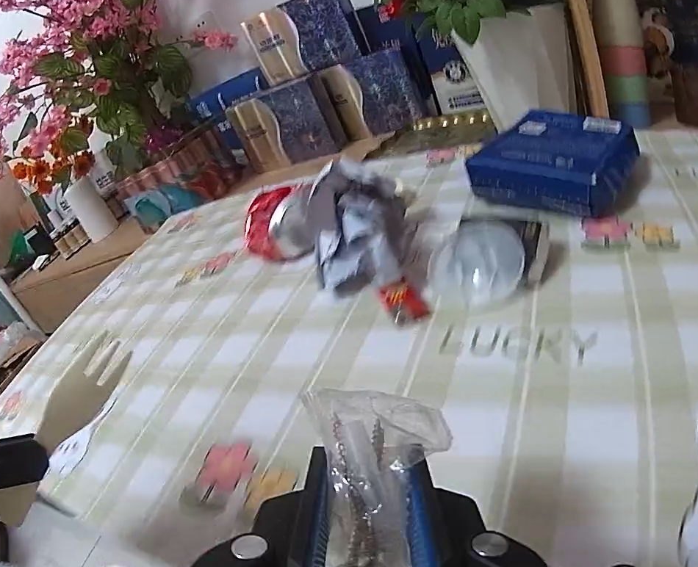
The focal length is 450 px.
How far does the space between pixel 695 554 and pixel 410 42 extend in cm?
86.7

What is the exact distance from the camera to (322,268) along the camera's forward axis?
1.160 ft

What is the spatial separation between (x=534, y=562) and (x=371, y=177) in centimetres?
28.8

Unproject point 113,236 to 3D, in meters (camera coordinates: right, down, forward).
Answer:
(-0.664, -0.151, 1.159)

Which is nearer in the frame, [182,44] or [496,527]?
[496,527]

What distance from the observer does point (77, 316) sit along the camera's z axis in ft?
1.97

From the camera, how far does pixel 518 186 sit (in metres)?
0.34

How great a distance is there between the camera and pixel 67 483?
0.927ft

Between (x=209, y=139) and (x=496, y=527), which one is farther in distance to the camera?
(x=209, y=139)

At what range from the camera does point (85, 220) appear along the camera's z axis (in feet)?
3.90

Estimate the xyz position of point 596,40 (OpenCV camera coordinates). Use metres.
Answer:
(0.319, -0.340, 0.476)

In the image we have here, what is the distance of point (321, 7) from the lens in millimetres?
724

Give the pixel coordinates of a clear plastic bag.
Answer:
[375, 468]

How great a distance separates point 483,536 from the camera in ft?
0.24

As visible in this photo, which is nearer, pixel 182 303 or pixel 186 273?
pixel 182 303

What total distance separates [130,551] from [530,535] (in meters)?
0.22

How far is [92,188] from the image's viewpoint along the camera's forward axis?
3.867 feet

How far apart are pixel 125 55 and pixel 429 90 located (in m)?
0.73
